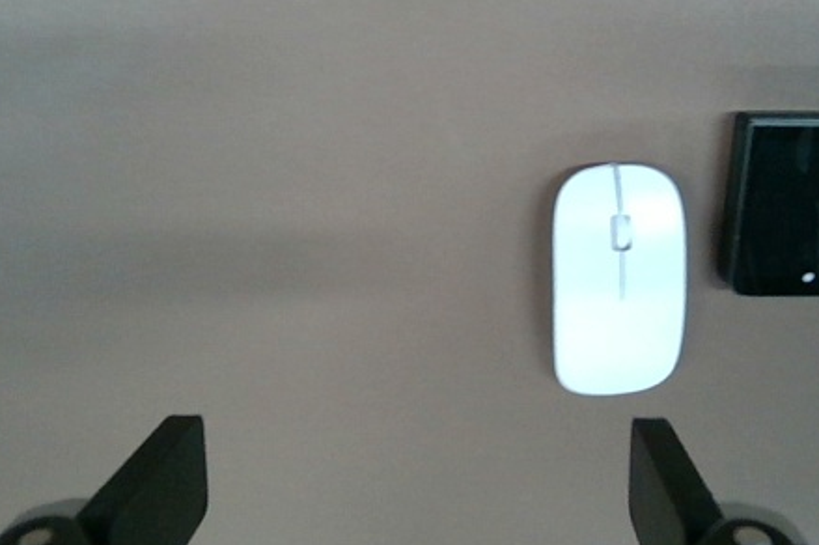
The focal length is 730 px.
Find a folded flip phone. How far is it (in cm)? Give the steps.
Position in the image: (818, 202)
Opposite edges: (812, 295), (817, 112)
Span in pixels = √((817 - 812)² + (295 - 112)²) = 183 px
True span ≈ 8.4 cm
Depth = focal length × true span / span in pixels = 730 × 8.4 / 183 = 33.5 cm
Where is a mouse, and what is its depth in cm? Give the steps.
Position in the image: (618, 307)
Opposite edges: (553, 279), (687, 279)
Span in pixels = 687 - 553 = 134 px
True span ≈ 5.8 cm
Depth = focal length × true span / span in pixels = 730 × 5.8 / 134 = 31.6 cm
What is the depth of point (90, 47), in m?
0.301
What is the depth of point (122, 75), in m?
0.305
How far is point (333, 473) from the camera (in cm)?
36.0
